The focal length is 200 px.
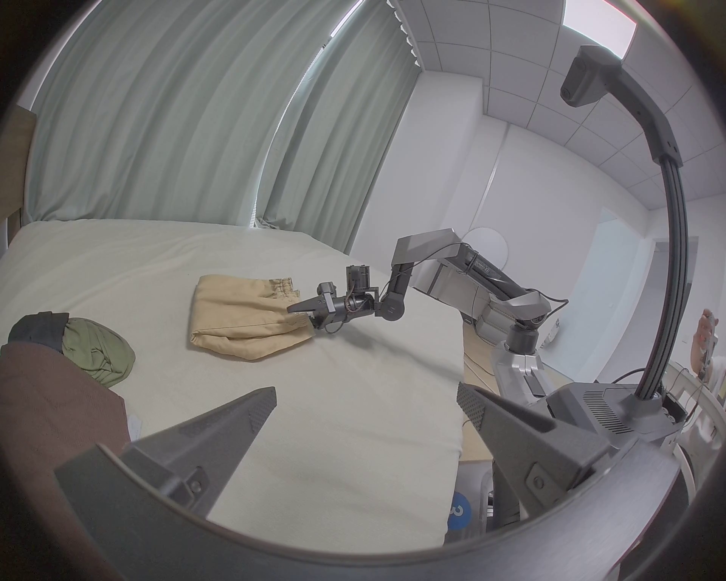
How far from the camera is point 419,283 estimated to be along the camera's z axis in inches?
106.43

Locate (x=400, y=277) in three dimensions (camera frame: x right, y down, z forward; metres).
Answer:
(0.083, -0.030, 0.425)

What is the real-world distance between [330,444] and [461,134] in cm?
274.1

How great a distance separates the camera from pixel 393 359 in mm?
468

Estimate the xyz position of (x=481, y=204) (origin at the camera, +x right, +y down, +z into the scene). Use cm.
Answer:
(161.8, -119.1, 229.7)

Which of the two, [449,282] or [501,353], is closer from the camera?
[501,353]

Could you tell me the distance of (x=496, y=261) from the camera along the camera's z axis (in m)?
2.306

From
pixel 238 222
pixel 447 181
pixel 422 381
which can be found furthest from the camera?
pixel 447 181

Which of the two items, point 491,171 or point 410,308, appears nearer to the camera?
point 410,308

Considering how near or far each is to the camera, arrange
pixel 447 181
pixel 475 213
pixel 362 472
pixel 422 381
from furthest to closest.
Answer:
pixel 475 213 → pixel 447 181 → pixel 422 381 → pixel 362 472

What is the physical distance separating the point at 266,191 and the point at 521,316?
1533 millimetres

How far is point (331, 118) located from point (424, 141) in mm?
1203

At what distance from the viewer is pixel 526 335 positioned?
1.299ft

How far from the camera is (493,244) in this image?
2311 millimetres

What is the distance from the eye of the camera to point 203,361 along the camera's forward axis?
0.251 meters

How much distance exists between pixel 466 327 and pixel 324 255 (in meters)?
2.098

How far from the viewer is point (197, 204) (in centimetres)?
85.8

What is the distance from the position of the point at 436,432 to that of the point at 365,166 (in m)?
2.262

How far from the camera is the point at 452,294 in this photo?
8.589ft

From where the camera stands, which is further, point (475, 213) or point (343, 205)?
point (475, 213)

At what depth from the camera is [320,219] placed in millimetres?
1845

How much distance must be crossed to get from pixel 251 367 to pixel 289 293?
0.229 meters

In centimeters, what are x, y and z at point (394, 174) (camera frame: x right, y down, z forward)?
(37.1, -135.0, 204.5)
